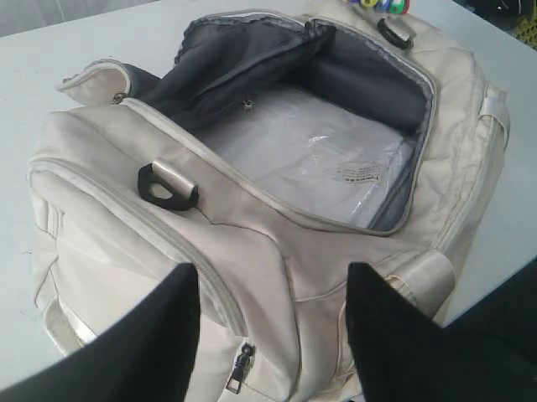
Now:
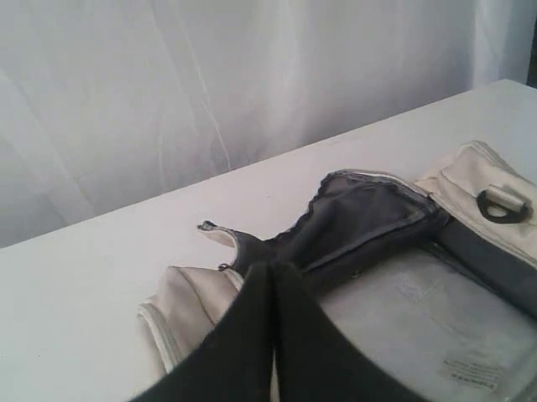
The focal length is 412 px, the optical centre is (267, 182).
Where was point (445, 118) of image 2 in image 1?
out of view
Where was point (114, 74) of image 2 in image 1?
out of view
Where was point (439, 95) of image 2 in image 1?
out of view
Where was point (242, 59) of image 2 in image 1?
out of view
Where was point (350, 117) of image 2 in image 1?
out of view
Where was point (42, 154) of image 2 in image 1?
out of view
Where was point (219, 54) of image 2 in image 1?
out of view
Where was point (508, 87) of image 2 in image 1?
out of view
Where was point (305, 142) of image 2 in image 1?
out of view
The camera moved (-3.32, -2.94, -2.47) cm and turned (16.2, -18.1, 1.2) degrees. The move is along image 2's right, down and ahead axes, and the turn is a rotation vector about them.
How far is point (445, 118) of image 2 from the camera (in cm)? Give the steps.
Same point in image 1: out of view, so can't triangulate
Estimated depth ≈ 99.0 cm
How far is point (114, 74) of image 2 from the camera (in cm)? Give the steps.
Same point in image 1: out of view, so can't triangulate
Estimated depth ≈ 74.8 cm
